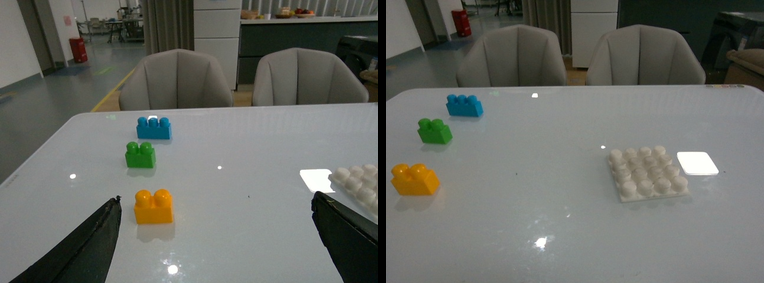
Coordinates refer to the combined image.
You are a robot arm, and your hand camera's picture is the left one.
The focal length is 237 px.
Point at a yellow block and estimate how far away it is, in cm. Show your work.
Position in the image: (154, 206)
Endpoints: (134, 207), (172, 205)
Apparent size = sqrt((172 - 134)^2 + (207 - 205)^2) = 38 px
True size ≈ 6.5 cm
Depth = focal length * true size / apparent size = 237 * 6.5 / 38 = 40.5 cm
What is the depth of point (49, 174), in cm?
56.0
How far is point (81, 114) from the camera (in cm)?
89.3
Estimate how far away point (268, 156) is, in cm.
58.9
